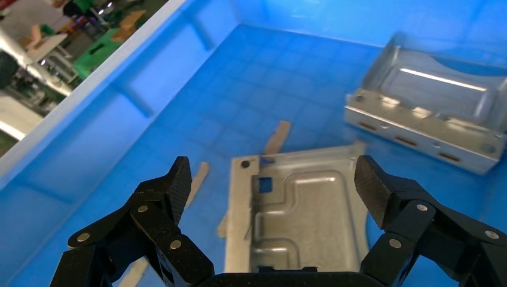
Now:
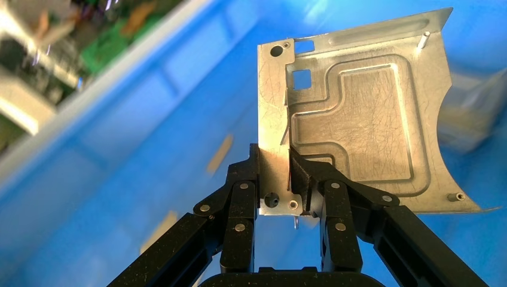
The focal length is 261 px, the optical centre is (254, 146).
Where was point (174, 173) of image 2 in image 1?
hidden
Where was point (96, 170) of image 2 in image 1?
[54, 208]
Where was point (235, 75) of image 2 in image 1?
[212, 88]
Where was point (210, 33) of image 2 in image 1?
[182, 44]
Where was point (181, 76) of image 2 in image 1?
[151, 94]
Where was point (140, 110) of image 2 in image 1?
[103, 136]
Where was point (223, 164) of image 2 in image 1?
[198, 195]
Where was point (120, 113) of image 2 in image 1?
[78, 142]
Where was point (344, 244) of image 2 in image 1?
on the gripper
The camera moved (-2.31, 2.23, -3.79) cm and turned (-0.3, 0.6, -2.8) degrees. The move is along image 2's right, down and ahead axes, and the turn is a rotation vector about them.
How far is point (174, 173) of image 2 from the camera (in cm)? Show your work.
In image 1: hidden, so can't triangulate
Depth ≈ 27.5 cm
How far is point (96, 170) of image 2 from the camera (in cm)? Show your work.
In image 1: (54, 208)
Lens distortion: small
Without the rotation = (54, 208) rotated by (0.3, -0.6, 2.8) degrees = (47, 197)
Disparity in x = 47 - 96 = -49 px
Pixels from centre = 47 - 254 = -207 px
Depth = (focal length × move right - pixels from centre × move ahead) / disparity = (261 × (-2.31) - (-207) × (-3.79)) / (-49) = (-602.91 - 784.53) / (-49) = -1387.44 / (-49) = 28.3 cm
